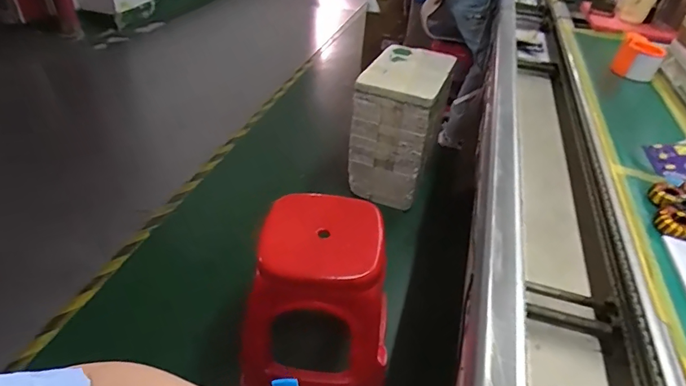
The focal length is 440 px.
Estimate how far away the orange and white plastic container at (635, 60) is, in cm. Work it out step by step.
Edges: (644, 36), (621, 77)
Physical size ~ 11.4 cm
Apparent size = sqrt((644 - 621)**2 + (77 - 36)**2) = 47 px
Depth = focal length * physical size / apparent size = 440 * 11.4 / 47 = 106.7 cm
